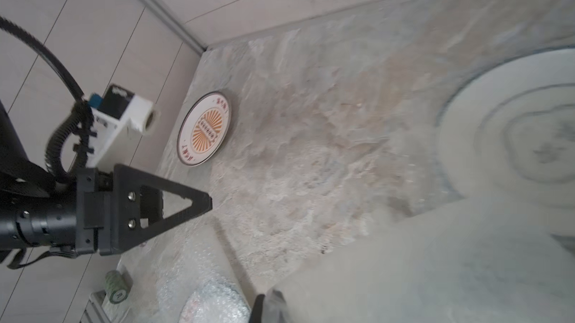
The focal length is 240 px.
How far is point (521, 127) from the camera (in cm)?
24.8
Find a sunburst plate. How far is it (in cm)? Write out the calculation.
Position in the image: (205, 129)
Opposite edges: (188, 164), (220, 92)
Span in pixels = √((220 − 188)² + (164 − 92)²) = 79 px
True span ≈ 17.8 cm
Distance = focal length × true span ÷ span in pixels = 240 × 17.8 ÷ 79 = 54.1 cm
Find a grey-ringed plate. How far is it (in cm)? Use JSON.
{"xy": [527, 147], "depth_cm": 24.0}
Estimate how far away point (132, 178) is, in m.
0.216
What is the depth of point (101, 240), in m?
0.204
